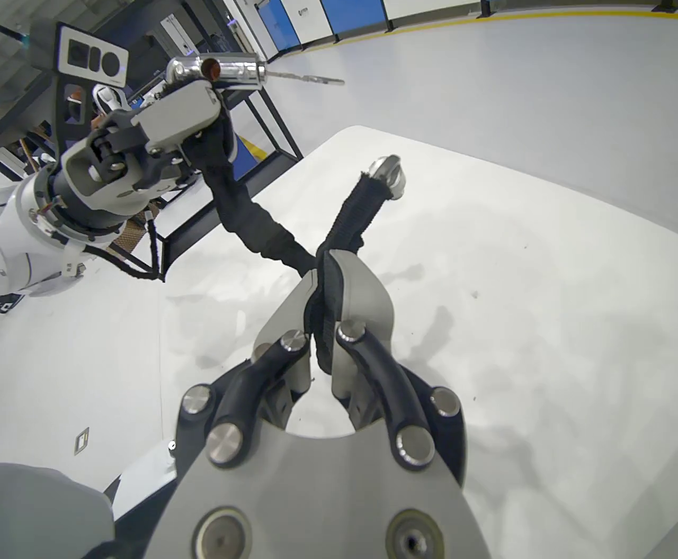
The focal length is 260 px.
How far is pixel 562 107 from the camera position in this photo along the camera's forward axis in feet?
4.175

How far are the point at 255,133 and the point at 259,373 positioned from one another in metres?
3.235

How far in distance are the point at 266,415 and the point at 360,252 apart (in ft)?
1.063

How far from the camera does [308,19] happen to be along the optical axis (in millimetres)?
3979

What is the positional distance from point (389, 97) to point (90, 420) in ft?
10.559

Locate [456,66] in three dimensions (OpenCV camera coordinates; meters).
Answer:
(1.113, -1.748, 2.042)

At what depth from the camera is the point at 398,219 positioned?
38.5cm

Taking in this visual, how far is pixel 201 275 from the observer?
530 mm

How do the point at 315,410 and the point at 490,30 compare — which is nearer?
the point at 315,410

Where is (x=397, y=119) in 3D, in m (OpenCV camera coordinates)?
(0.550, -1.182, 1.947)

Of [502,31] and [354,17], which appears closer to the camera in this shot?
[502,31]

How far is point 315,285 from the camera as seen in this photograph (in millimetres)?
117

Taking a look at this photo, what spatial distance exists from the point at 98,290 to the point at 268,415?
3.199 meters

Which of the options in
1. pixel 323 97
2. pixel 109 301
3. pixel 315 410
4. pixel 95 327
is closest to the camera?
pixel 315 410

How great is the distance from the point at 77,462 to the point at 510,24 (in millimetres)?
4617

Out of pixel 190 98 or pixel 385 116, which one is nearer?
pixel 190 98

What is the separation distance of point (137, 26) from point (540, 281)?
1.212m

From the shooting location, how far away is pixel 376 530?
44mm

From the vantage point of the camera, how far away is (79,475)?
1158 mm

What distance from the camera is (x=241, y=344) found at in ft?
1.241

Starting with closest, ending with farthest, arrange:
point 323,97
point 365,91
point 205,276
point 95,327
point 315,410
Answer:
point 315,410 < point 205,276 < point 95,327 < point 365,91 < point 323,97

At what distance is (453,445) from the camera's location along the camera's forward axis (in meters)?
0.061

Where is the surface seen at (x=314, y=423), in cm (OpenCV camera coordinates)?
(-1.5, 16.6, 27.0)
